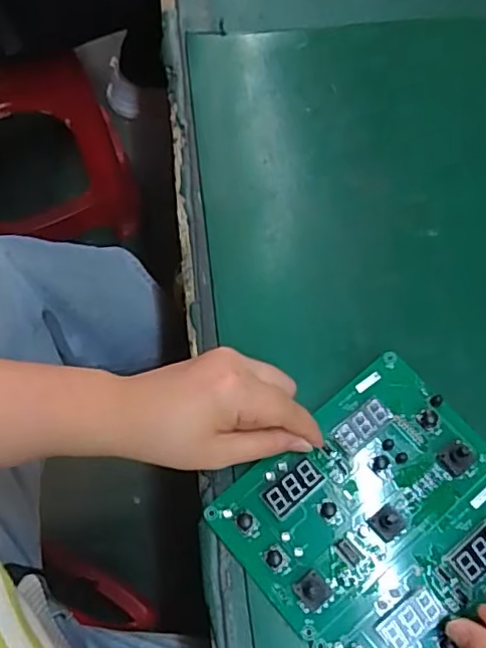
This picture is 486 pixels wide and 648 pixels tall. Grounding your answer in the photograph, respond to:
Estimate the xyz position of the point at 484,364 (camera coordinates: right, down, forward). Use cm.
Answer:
(17.9, 3.1, 44.3)

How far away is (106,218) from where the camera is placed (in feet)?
4.016

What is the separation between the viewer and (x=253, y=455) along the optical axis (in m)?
0.369

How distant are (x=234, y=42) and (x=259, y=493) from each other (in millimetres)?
415

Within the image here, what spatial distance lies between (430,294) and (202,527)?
0.800 feet

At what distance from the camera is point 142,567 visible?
0.996 meters

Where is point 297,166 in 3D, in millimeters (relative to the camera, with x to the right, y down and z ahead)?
(46, -130, 517)

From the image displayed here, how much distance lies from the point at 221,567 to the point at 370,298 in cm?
22.3

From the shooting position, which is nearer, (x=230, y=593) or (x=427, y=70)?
(x=230, y=593)

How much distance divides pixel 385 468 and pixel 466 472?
0.172ft

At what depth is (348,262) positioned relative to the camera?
47.6cm

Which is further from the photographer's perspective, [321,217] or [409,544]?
[321,217]

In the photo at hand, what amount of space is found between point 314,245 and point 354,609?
10.53 inches

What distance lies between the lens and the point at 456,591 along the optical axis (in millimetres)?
352

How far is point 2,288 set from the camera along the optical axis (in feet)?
1.978

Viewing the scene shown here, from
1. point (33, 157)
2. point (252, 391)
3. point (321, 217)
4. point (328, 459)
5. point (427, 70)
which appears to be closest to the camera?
point (252, 391)

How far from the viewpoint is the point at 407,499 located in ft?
1.223

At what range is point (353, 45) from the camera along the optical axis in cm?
57.9

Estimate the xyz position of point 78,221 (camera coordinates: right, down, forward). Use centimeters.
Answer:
(-31.9, -19.6, 121.4)

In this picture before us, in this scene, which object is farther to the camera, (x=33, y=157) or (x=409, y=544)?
(x=33, y=157)

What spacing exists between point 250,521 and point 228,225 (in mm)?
231

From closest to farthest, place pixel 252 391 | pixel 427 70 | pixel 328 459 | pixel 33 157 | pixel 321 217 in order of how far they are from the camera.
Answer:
pixel 252 391 → pixel 328 459 → pixel 321 217 → pixel 427 70 → pixel 33 157

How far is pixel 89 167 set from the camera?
113.6 cm
